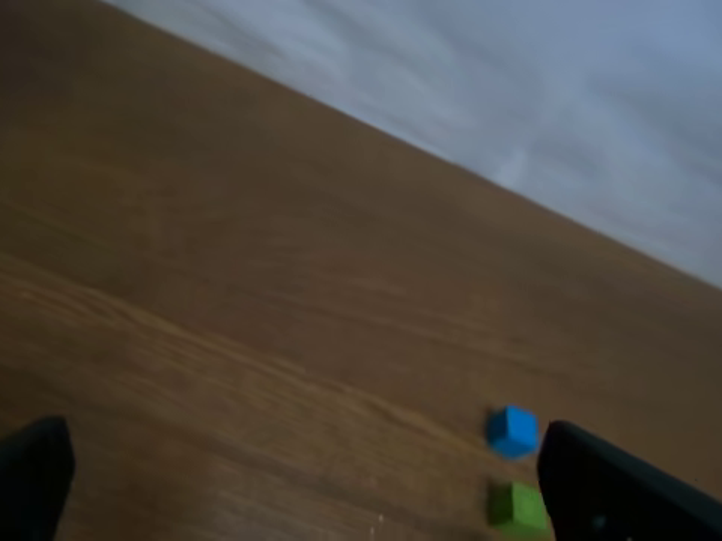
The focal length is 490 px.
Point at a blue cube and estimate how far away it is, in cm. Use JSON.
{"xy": [512, 426], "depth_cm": 37.2}
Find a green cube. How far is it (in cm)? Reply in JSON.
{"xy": [515, 513], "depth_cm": 33.0}
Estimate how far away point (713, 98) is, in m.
0.525
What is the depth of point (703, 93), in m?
0.524
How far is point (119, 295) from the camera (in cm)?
35.3
